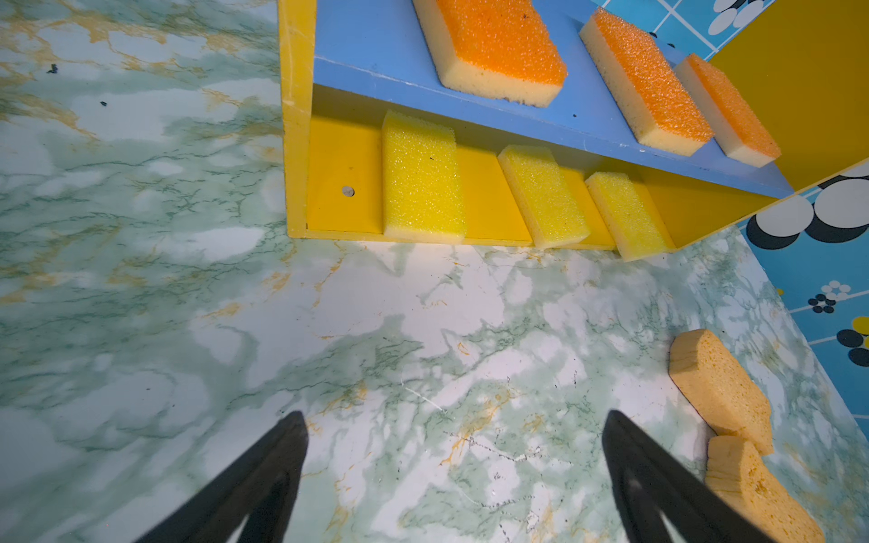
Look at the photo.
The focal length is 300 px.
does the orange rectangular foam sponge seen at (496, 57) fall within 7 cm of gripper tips no
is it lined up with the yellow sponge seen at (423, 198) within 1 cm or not no
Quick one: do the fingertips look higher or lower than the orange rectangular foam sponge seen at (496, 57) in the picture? lower
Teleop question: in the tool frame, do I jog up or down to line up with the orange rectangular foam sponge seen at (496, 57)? up
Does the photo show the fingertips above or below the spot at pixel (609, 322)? below
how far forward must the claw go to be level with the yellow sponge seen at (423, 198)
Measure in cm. 19.0
